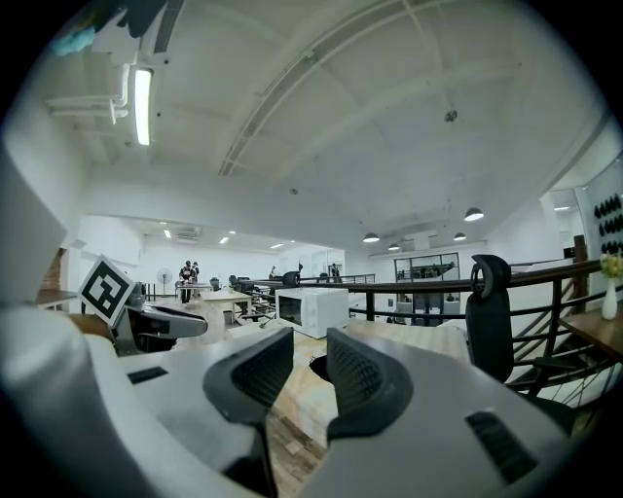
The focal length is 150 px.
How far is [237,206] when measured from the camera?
3033 mm

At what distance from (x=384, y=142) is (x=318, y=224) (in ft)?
9.178

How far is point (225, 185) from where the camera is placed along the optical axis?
9.394ft

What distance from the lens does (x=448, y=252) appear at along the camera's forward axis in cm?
483.2

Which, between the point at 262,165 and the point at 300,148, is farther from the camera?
the point at 262,165

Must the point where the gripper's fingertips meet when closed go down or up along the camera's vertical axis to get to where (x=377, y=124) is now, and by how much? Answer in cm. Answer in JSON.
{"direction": "up", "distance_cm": 232.6}

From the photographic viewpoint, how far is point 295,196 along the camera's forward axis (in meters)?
3.918

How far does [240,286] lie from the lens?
319.5 cm

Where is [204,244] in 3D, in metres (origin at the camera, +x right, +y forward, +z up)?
(-4.265, 5.158, 0.444)

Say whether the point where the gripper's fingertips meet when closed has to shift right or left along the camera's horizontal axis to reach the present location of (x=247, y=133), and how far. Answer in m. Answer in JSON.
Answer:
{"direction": "left", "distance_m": 1.062}

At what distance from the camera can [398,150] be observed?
235.2 cm

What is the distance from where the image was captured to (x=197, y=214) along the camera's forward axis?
2490mm

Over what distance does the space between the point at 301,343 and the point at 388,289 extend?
0.728 m

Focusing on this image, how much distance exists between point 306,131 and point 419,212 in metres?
4.451

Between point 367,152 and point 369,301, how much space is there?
115.20 inches

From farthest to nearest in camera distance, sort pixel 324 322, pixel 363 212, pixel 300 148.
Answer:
pixel 363 212 → pixel 300 148 → pixel 324 322

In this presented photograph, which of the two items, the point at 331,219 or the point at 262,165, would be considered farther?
the point at 331,219

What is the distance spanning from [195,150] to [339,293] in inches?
141.04

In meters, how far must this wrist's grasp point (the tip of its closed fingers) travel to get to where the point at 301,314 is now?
0.739

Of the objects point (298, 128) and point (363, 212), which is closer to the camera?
point (298, 128)

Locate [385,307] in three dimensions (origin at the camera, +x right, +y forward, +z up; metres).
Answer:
(3.074, 5.509, -2.154)

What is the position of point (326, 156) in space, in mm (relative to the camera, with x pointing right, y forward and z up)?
(316, 2702, 2065)

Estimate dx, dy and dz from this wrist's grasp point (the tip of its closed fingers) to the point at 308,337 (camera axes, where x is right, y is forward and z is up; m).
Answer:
(-0.011, 0.649, -0.404)

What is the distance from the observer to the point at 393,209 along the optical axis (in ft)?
14.374

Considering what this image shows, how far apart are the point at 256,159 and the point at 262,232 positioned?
1674 millimetres

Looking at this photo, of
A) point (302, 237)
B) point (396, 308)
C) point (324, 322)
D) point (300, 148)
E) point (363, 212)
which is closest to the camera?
point (324, 322)

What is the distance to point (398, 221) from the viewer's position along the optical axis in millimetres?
5033
